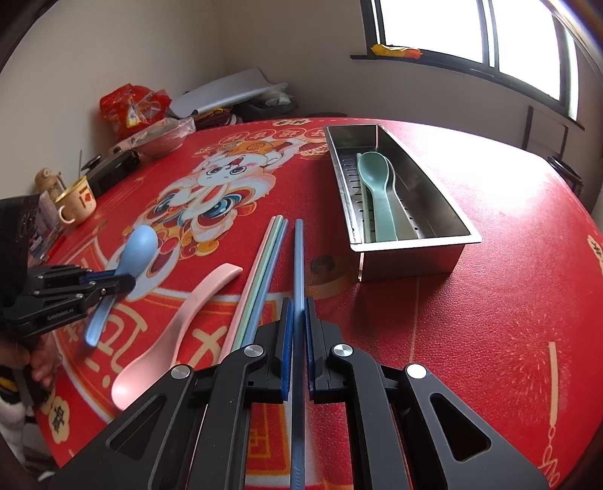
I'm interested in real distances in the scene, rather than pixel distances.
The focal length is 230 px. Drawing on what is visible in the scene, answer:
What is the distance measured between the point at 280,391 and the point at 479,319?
150 mm

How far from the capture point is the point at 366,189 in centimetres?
23.6

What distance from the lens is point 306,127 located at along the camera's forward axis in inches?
18.83

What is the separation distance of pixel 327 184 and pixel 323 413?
9.56 inches

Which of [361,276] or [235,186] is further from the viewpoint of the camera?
[235,186]

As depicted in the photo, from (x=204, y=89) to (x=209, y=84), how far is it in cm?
5.3

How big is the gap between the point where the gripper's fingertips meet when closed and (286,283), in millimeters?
50

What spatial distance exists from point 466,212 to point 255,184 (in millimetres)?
267

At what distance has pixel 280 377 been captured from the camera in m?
0.067

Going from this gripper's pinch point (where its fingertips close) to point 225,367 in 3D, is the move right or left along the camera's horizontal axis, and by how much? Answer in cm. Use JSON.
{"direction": "left", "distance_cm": 2.4}

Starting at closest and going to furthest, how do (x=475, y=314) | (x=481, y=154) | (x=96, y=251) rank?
1. (x=475, y=314)
2. (x=96, y=251)
3. (x=481, y=154)

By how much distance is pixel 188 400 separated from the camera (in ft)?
0.177

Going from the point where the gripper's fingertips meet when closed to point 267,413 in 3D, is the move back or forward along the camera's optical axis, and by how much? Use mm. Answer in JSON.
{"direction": "back", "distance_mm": 19}

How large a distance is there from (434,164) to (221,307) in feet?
1.108

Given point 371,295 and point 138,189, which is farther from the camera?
point 138,189

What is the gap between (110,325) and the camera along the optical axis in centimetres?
16.4

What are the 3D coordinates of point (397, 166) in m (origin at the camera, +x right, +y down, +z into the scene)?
(0.132, -0.110, 0.274)

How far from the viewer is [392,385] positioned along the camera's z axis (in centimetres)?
6.3

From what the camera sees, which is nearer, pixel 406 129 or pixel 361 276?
pixel 361 276

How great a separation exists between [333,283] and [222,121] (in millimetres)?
917

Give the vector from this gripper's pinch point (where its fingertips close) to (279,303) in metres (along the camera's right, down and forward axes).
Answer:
(-0.014, 0.001, 0.036)

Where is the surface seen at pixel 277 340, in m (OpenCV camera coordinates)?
(-0.007, 0.034, 0.083)

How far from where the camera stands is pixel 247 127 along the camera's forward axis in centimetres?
56.4

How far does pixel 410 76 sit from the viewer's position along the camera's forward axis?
82.3 centimetres

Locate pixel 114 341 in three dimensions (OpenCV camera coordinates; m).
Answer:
(-0.166, 0.083, 0.152)

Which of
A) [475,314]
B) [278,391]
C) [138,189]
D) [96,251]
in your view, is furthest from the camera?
[138,189]

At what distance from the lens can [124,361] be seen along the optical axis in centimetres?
13.7
